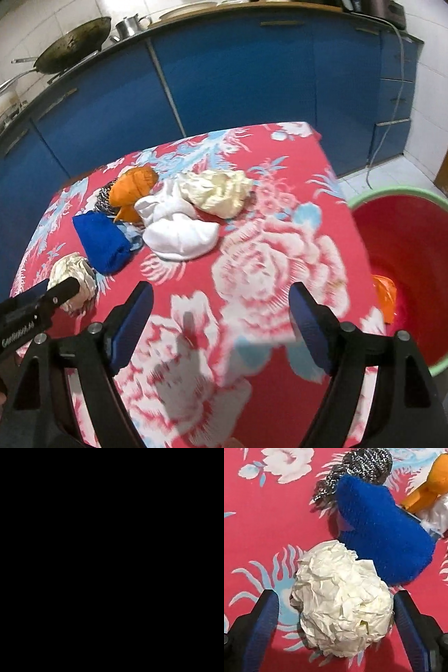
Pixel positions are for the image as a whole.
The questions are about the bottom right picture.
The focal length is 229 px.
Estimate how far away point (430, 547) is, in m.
0.160
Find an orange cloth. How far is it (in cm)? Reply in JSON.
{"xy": [438, 481], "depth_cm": 15.9}
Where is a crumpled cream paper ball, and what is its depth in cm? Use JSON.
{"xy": [342, 603], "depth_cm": 10.2}
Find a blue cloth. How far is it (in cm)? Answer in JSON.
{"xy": [379, 525], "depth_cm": 14.7}
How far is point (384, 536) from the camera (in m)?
0.147
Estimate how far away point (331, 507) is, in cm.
20.0
